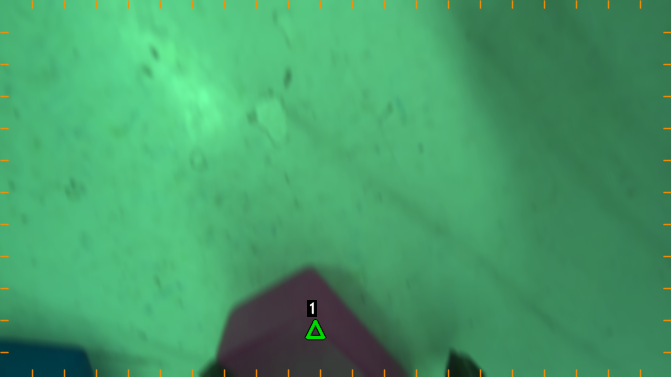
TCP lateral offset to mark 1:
0.007 metres left.
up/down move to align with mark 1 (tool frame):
0.029 metres up.
